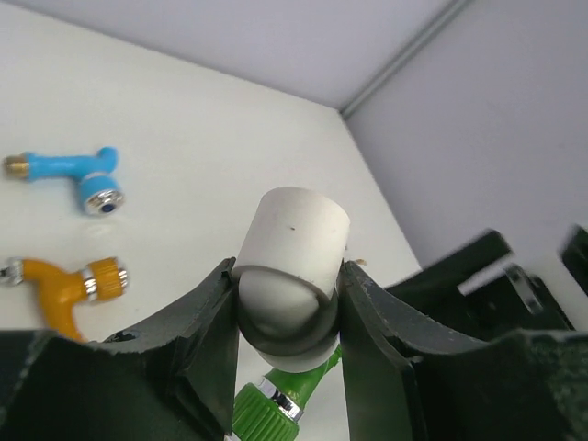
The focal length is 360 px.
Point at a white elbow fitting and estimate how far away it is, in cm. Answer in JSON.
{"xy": [287, 266], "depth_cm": 11.7}
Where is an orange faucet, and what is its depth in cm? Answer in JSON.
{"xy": [103, 280], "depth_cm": 31.7}
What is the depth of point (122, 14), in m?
0.514
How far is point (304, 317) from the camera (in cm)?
12.2
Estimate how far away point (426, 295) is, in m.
0.264
